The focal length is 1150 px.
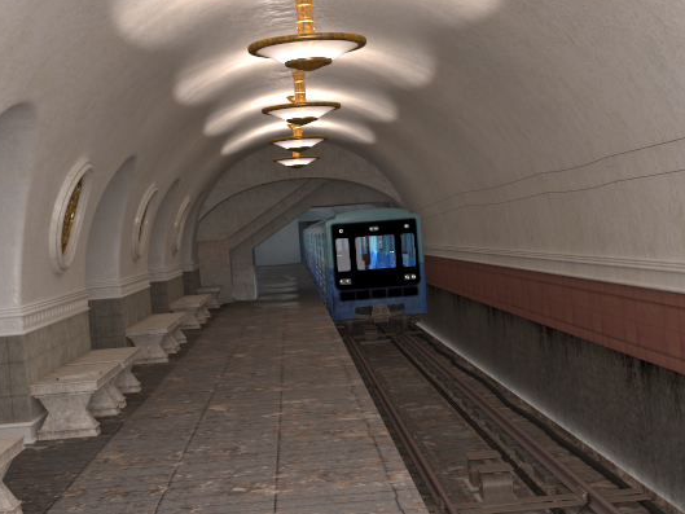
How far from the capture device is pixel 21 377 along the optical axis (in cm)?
1026

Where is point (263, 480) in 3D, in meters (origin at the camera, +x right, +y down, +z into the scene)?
(-0.55, 1.55, 7.97)

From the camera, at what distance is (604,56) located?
9.01m

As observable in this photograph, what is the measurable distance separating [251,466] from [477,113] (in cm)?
720

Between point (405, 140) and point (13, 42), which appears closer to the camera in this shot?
point (13, 42)

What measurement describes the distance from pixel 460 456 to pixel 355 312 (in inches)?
548

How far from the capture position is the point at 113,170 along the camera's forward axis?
45.4 feet

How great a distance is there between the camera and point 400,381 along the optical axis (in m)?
21.1

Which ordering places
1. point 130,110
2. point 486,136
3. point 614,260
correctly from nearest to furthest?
1. point 614,260
2. point 130,110
3. point 486,136

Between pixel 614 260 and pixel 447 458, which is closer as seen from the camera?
pixel 614 260

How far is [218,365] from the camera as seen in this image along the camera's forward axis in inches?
608

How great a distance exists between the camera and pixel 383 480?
25.2 ft

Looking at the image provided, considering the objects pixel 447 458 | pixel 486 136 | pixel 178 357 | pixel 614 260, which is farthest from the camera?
pixel 178 357

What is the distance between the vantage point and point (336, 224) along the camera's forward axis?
2554cm

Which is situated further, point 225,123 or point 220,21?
point 225,123

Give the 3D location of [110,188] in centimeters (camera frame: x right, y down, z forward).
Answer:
(-319, -95, 1576)

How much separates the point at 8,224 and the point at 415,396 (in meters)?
10.1

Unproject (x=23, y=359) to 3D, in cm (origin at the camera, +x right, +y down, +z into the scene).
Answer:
(-285, 91, 1026)

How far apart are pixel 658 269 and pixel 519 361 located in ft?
24.0

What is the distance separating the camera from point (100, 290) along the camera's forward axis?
16.2 metres

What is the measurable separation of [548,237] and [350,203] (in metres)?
18.1

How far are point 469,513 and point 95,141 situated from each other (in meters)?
5.35

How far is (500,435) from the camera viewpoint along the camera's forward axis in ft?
46.1
